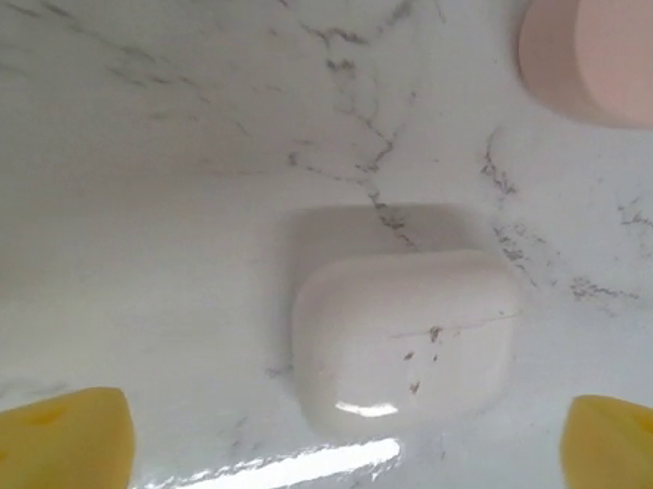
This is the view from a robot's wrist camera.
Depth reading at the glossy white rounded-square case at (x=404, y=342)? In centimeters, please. 12.8
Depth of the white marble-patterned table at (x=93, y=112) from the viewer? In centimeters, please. 11.6
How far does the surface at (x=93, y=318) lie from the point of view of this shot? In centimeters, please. 12.2
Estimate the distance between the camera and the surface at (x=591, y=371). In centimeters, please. 18.2
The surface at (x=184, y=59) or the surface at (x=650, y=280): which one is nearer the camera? surface at (x=184, y=59)
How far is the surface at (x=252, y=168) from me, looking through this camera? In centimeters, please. 13.0
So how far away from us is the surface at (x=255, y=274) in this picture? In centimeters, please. 13.4
